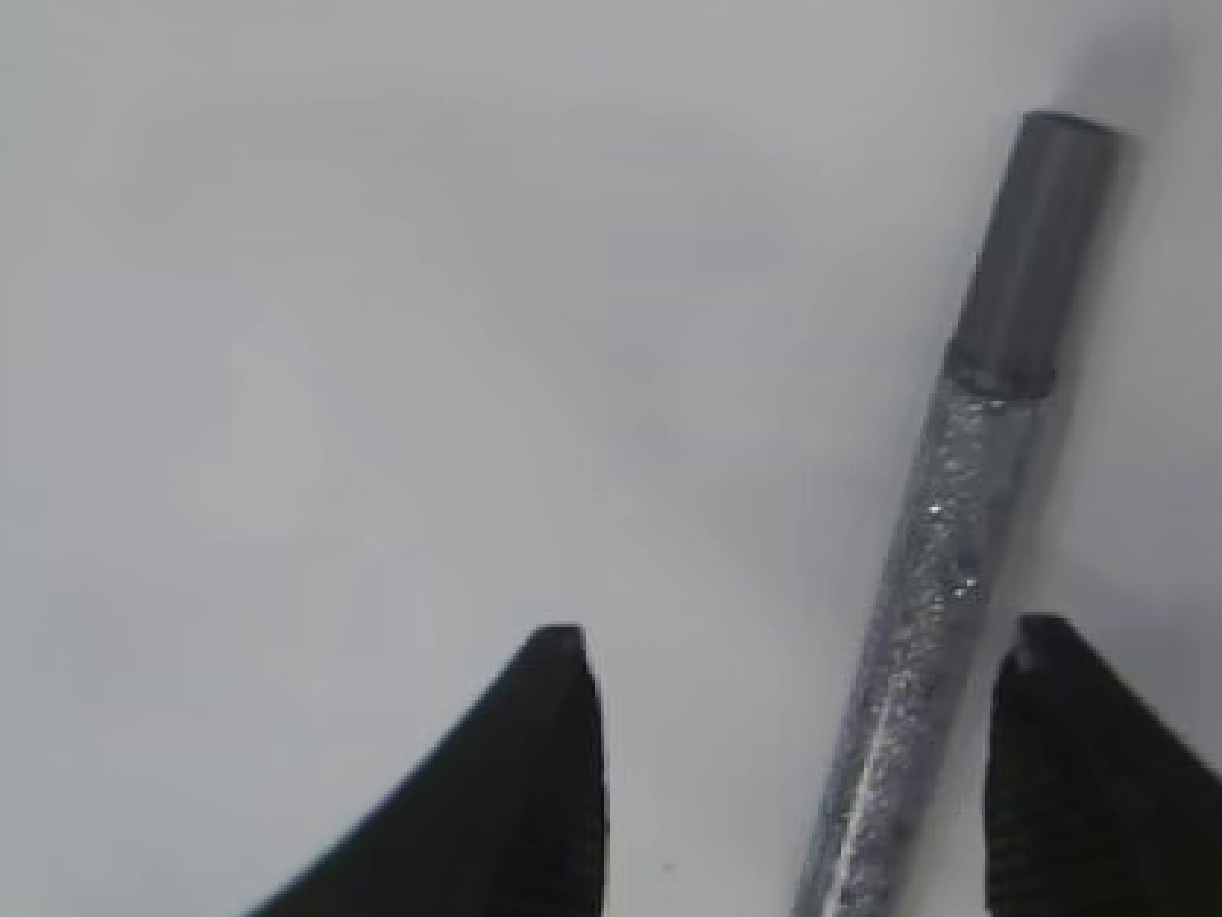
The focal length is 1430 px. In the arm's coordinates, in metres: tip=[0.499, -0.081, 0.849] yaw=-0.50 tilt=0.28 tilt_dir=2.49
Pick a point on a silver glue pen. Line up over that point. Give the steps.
Silver glue pen: pixel (991, 394)
Where the gripper would land: (912, 387)
Gap right in the image: about 0.010 m
Gap up in the image: about 0.004 m
Image right, in the arm's axes = (cos(yaw), sin(yaw)) = (cos(-0.50), sin(-0.50)) = (0.878, -0.479)
Image up, in the arm's axes = (-sin(yaw), cos(yaw)) = (0.479, 0.878)
Move = gap right * image right + gap up * image up = 0.010 * (0.878, -0.479) + 0.004 * (0.479, 0.878) = (0.011, -0.001) m
Target = tip + move = (0.499, -0.081) + (0.011, -0.001) = (0.510, -0.082) m
Distance to move = sqrt(0.011^2 + (-0.001)^2) = 0.011 m
Lined up already (within 0.02 m)? 0.011 < 0.02, so yes
